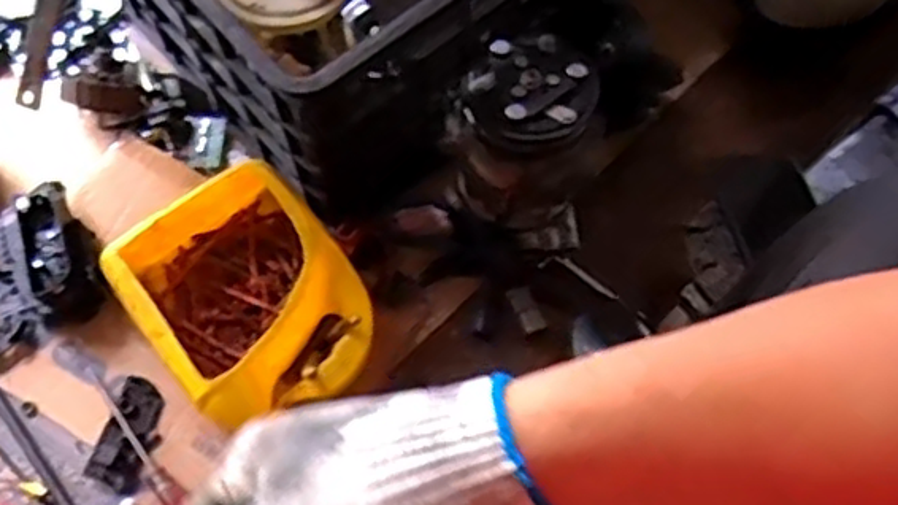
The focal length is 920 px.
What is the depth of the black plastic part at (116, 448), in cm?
81.6
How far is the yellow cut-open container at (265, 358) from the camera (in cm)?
82.0
